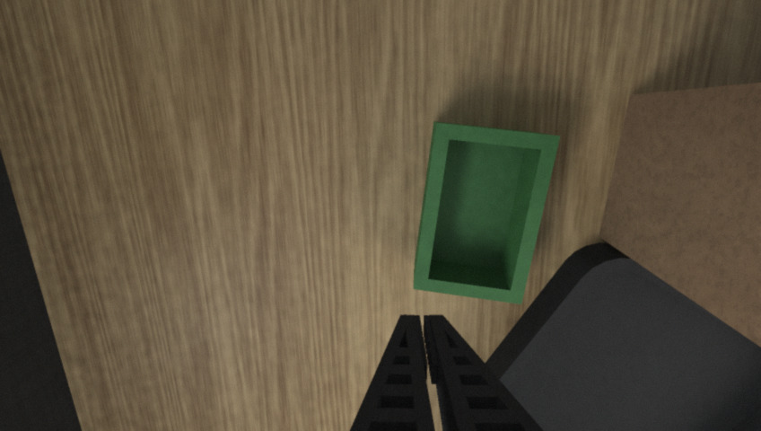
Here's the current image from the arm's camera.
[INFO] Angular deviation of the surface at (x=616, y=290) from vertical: 90°
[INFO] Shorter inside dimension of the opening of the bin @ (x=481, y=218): 4.8cm
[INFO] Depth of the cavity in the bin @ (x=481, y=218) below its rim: 3.1cm
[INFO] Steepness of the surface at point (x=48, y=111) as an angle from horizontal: 0°
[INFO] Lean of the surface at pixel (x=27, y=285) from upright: 0°
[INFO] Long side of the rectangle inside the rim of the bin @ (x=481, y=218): 8.2cm
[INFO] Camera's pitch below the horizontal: 74°
